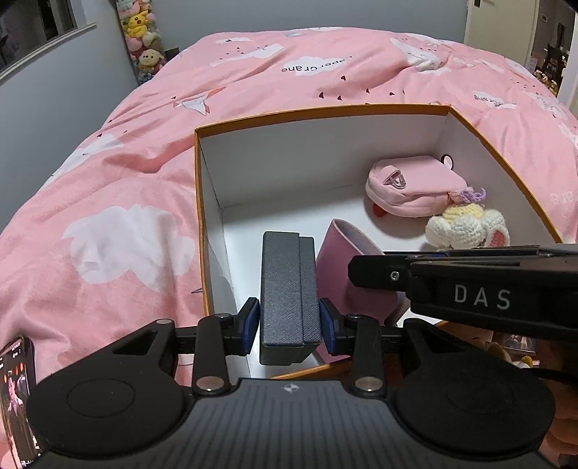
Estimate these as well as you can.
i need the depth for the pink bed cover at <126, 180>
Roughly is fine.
Maybe 28 cm.
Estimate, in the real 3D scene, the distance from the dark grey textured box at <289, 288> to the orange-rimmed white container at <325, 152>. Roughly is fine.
Roughly 19 cm in a straight line.
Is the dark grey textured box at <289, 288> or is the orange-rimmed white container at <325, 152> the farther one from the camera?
The orange-rimmed white container is farther.
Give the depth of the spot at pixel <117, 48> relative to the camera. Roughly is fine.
Its depth is about 126 cm.
